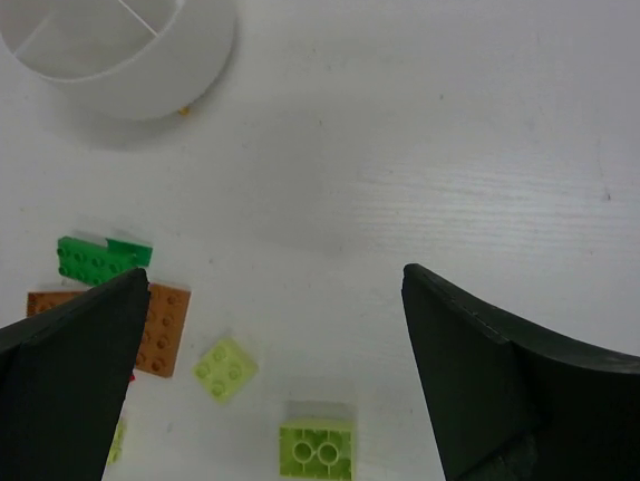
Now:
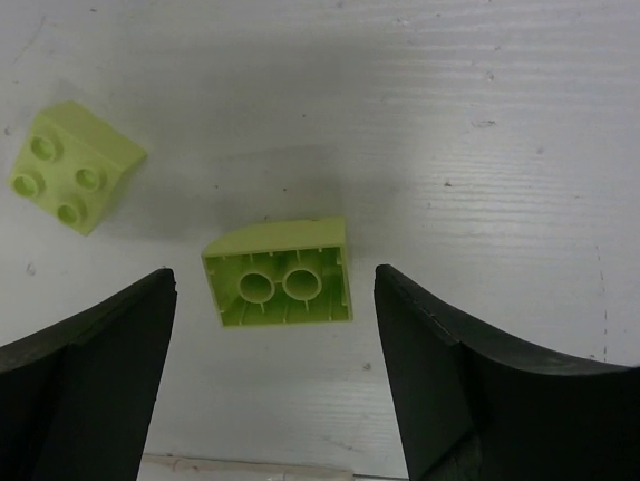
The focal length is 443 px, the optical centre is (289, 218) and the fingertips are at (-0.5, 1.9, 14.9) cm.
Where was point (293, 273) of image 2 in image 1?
[324, 446]
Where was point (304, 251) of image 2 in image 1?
[332, 432]
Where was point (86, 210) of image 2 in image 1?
[226, 390]
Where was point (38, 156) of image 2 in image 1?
[213, 357]
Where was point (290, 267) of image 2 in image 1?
[323, 441]
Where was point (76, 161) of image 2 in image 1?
[229, 362]
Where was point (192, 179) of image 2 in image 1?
[278, 387]
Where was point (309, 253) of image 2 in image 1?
[334, 435]
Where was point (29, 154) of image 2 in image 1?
[209, 356]
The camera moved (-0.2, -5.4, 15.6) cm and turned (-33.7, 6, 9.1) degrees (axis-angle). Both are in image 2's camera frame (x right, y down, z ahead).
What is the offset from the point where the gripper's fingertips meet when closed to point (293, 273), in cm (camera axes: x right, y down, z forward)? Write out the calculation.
Match in image 1: (324, 446)
Lens distortion: small
Corrected for the turn = (324, 446) rotated by (33.7, -6, -9.1) degrees = (287, 164)
Parallax in y = 164 - 273 = -109 px
Pixels from centre = 164 - 218 = -54 px
Depth = (focal length * move down - pixels from centre * move ahead) / parallax = (443 * (-5.4) - (-54) * 15.6) / (-109) = (-2392.2 - (-842.4)) / (-109) = -1549.8 / (-109) = 14.2 cm
Right of the camera = (x - centre x) * depth / focal length = (293 - 289) * 14.2 / 443 = 0.1 cm
Down from the camera = (y - centre y) * depth / focal length = (273 - 218) * 14.2 / 443 = 1.8 cm
Offset = (right, down, depth) - fingertips = (0.1, 1.8, 14.2) - (-0.5, 1.9, 14.9) = (0.6, -0.1, -0.7) cm
Would closing now pinch that exact spot? yes
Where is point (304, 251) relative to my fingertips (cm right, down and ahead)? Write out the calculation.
Match in image 1: (332, 432)
Lens distortion: small
Corrected for the turn = (332, 432) rotated by (33.7, -6, -9.1) degrees = (293, 152)
Parallax in y = 152 - 251 = -99 px
Pixels from centre = 152 - 218 = -66 px
Depth = (focal length * move down - pixels from centre * move ahead) / parallax = (443 * (-5.4) - (-66) * 15.6) / (-99) = (-2392.2 - (-1029.6)) / (-99) = -1362.6 / (-99) = 13.8 cm
Right of the camera = (x - centre x) * depth / focal length = (304 - 289) * 13.8 / 443 = 0.5 cm
Down from the camera = (y - centre y) * depth / focal length = (251 - 218) * 13.8 / 443 = 1.0 cm
Offset = (right, down, depth) - fingertips = (0.5, 1.0, 13.8) - (-0.5, 1.9, 14.9) = (1.0, -0.9, -1.1) cm
Would closing now pinch that exact spot? maybe
